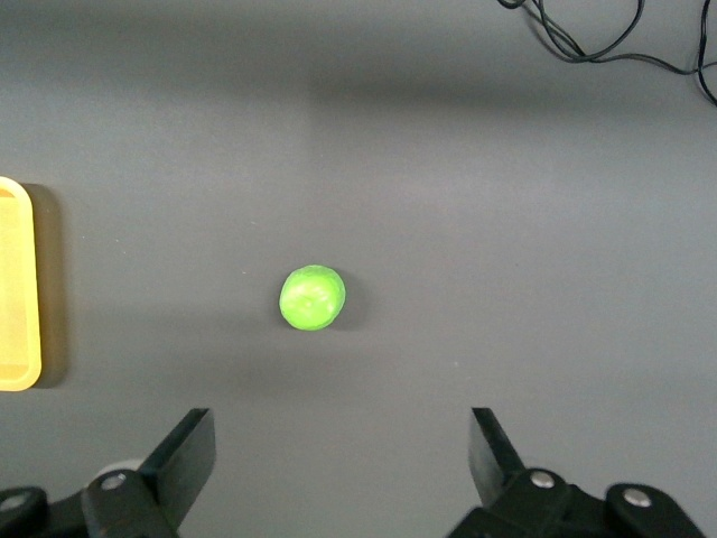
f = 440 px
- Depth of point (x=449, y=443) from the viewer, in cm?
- Roughly 56.9cm from the viewpoint.
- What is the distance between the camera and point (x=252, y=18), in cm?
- 50.2cm.
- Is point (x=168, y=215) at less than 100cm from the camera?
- Yes.
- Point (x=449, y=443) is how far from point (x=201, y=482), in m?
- They're about 0.490m apart.
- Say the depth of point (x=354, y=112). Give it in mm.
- Its depth is about 514mm.
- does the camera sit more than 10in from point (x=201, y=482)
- No.
